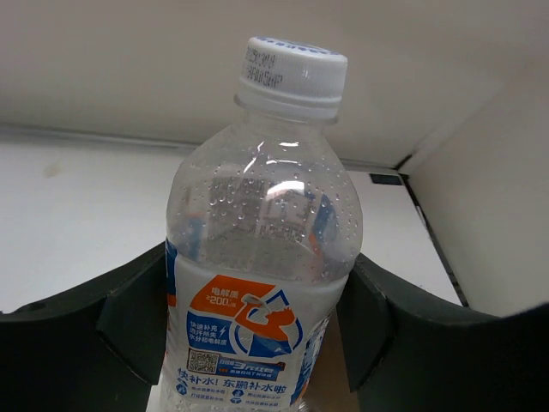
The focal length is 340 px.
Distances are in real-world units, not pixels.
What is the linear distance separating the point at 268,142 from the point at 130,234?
525mm

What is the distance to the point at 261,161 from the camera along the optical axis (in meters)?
0.10

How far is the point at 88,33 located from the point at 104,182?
0.788 ft

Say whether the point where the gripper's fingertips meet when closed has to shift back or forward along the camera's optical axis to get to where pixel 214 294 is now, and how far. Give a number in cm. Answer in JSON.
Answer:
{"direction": "back", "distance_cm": 4.7}

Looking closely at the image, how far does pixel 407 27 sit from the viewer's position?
0.59 metres

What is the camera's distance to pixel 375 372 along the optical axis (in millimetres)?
87

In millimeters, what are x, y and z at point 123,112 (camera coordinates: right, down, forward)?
(-274, -182, 633)

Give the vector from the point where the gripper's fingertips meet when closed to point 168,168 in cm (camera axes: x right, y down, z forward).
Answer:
(-19.3, -9.8, 52.4)

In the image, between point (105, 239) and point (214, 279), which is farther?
point (105, 239)

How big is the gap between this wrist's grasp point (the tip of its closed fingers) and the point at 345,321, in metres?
0.05

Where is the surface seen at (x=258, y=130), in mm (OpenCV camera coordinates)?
(-3, -24, 104)

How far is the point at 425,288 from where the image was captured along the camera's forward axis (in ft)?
2.47

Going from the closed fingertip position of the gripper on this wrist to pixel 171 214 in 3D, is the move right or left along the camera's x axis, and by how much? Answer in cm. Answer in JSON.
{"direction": "left", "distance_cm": 2.5}

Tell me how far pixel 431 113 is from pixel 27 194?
857mm

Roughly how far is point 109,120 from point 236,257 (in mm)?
644

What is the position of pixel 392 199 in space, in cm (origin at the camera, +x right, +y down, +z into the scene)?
(32.6, -2.5, 87.9)

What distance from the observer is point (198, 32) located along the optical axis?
0.53 metres

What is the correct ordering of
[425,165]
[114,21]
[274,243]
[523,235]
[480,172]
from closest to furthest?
[274,243]
[114,21]
[523,235]
[480,172]
[425,165]

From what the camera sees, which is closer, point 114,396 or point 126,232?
point 114,396

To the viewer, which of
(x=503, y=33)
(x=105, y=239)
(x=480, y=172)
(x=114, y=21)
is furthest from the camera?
(x=480, y=172)

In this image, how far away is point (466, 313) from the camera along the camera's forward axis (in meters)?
0.07

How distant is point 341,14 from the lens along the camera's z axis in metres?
0.55

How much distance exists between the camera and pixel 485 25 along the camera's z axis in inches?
24.29

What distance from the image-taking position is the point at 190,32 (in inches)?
20.76

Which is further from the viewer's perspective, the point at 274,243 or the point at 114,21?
the point at 114,21

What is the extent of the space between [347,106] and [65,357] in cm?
74.7

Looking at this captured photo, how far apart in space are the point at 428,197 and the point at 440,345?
100.4 cm
